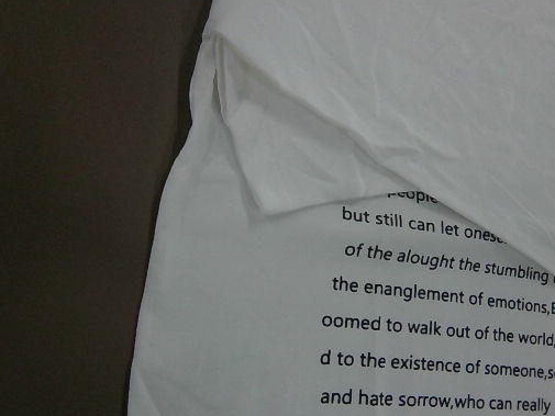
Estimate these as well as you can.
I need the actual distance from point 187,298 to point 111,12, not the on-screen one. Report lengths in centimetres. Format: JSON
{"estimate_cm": 16.9}

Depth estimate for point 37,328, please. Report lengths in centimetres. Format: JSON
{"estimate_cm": 26.7}

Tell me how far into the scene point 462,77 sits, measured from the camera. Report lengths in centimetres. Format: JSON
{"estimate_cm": 36.3}

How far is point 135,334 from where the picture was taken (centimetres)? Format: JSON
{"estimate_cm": 27.9}

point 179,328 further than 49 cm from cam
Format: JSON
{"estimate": false}

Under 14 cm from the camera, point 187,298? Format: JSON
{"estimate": false}

